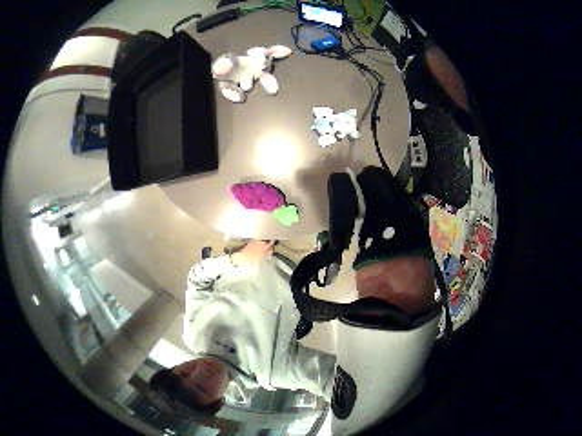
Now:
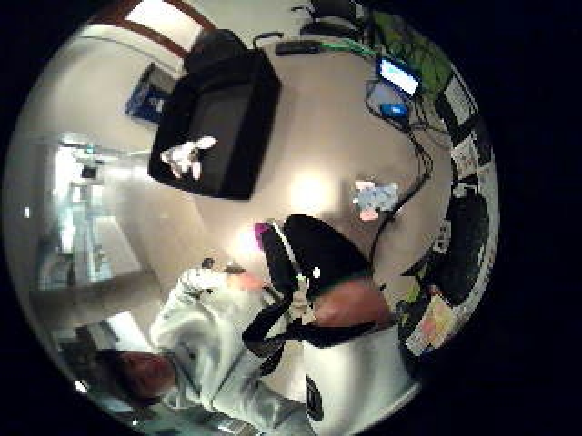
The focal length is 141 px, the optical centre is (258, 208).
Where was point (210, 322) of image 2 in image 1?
[233, 309]
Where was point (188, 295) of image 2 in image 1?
[201, 291]
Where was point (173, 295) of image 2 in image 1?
[189, 297]
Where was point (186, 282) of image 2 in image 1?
[195, 280]
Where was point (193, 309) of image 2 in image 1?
[212, 303]
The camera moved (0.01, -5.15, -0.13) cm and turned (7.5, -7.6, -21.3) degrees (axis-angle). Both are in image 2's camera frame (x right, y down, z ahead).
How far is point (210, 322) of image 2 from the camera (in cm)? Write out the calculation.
In image 1: (233, 309)
Lens distortion: too large to triangulate
Depth by eye ≈ 40.1 cm
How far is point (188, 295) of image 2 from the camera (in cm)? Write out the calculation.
In image 1: (201, 291)
Lens distortion: too large to triangulate
Depth by eye ≈ 50.5 cm
